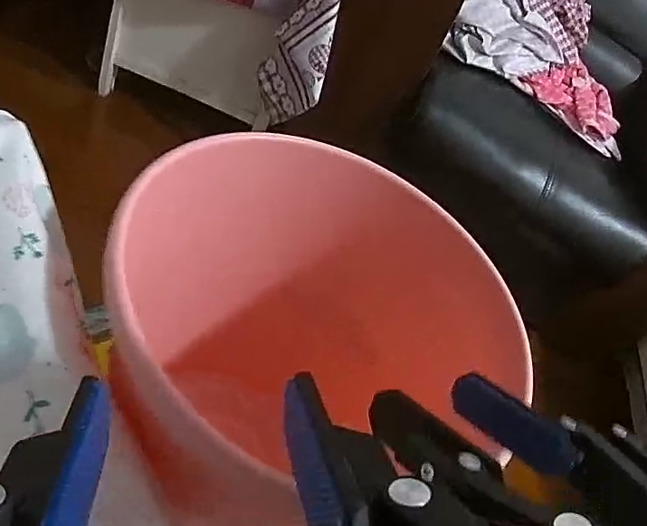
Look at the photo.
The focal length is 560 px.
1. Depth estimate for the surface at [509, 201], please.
Around 36.6 in.
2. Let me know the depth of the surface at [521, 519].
Around 4.6 in.
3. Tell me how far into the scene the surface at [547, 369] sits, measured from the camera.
Around 43.2 in.
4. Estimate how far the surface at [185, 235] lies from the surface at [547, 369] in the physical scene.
Around 39.1 in.
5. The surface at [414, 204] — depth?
Around 13.6 in.
